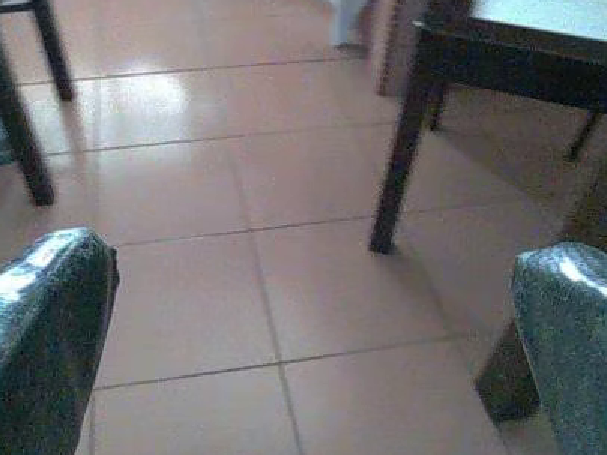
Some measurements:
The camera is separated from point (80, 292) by 8.4 centimeters.
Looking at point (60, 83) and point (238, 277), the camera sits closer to point (238, 277).
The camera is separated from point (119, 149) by 119.4 centimeters.
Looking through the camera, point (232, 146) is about 122.0 centimeters away.
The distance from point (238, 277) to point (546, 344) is 91.1 centimeters.
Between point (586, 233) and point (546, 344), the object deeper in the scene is point (586, 233).
